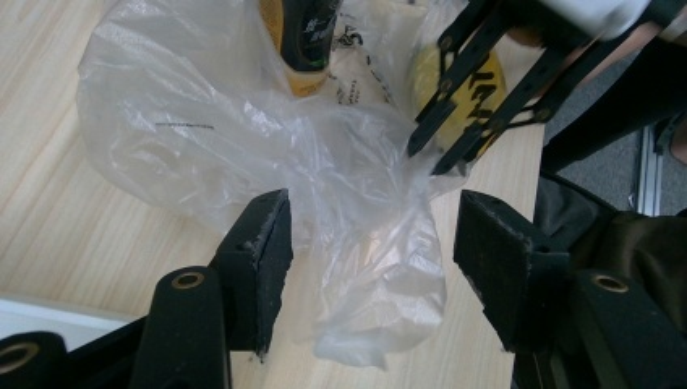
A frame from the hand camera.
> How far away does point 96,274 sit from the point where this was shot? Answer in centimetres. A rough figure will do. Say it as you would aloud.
twenty-three centimetres
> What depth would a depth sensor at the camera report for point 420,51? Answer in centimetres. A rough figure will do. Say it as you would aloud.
twenty-nine centimetres
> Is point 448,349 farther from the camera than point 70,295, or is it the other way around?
point 448,349
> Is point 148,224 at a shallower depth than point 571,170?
yes
